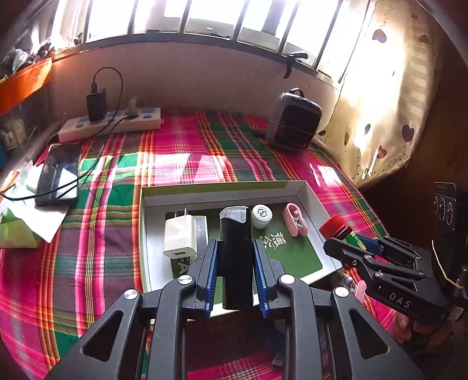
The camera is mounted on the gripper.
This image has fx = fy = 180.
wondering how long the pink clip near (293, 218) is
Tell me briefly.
About 4.7 centimeters, I think.

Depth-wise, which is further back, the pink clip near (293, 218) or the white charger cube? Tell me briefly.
The pink clip lies farther out.

